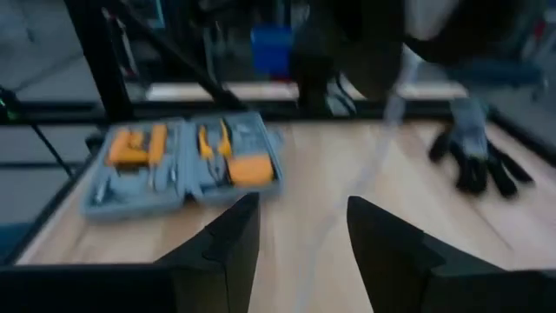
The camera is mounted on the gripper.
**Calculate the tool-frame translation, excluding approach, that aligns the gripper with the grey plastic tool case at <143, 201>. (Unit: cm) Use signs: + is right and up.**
(-17.2, -10.9)

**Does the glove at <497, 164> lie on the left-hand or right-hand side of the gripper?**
right

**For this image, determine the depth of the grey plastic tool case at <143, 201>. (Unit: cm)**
33.3

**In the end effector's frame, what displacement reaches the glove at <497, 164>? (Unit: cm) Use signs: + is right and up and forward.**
(31.3, -9.9, 28.9)

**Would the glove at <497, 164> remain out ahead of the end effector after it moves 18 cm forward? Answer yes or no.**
Yes

